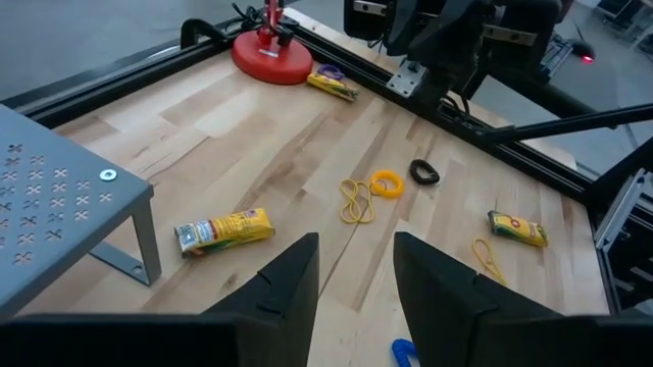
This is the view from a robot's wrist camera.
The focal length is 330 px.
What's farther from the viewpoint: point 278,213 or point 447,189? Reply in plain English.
Point 447,189, by depth.

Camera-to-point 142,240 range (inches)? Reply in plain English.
9.3 inches.

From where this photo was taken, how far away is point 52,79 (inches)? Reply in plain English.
About 64.6 inches from the camera.

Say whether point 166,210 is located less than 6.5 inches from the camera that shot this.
no

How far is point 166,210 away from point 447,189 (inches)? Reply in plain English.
15.9 inches

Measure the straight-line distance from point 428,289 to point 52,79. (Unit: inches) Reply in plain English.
Around 85.8 inches.

